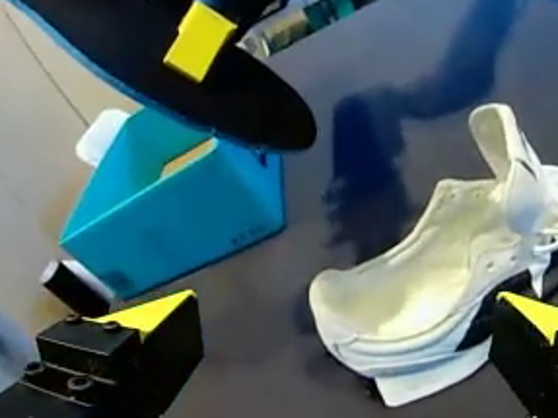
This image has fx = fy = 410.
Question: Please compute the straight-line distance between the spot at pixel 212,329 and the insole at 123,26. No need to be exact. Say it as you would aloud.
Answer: fourteen inches

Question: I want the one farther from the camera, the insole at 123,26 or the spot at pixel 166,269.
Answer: the spot at pixel 166,269

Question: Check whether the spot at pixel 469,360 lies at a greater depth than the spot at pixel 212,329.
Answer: no

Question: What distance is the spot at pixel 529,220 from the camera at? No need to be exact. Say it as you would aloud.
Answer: eight inches

